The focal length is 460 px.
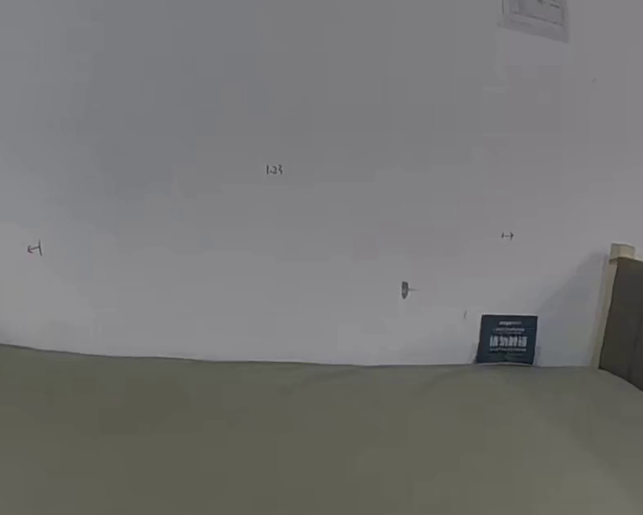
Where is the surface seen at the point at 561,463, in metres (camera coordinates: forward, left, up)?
(0.654, -0.406, -0.331)

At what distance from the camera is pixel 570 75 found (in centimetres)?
111.6

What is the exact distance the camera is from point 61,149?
1.050 meters

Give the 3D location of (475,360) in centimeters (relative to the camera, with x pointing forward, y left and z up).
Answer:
(120.4, -42.5, -27.3)

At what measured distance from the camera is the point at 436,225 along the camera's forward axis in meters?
1.147

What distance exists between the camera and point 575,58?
1.111 m

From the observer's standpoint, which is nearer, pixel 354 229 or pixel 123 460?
pixel 123 460

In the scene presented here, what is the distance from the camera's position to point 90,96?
103.7 cm

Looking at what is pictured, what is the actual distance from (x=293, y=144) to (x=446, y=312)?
57.6cm

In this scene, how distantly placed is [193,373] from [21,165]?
2.363 feet

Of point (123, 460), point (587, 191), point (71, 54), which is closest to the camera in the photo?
point (123, 460)

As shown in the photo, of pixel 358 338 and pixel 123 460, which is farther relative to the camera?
pixel 358 338

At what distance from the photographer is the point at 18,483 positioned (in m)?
0.512

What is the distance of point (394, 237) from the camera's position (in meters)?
1.144

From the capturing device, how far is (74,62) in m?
1.019

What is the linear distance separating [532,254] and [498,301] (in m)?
0.160

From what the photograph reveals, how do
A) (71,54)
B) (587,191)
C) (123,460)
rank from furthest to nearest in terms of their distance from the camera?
1. (587,191)
2. (71,54)
3. (123,460)

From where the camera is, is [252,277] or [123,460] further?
[252,277]

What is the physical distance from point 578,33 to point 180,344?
4.580ft

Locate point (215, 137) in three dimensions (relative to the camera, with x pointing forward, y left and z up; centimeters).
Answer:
(107.8, 25.3, 29.2)

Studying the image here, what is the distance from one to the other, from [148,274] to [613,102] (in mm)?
1373

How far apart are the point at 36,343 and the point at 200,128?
0.737 metres

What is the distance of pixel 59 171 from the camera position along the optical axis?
3.470 ft
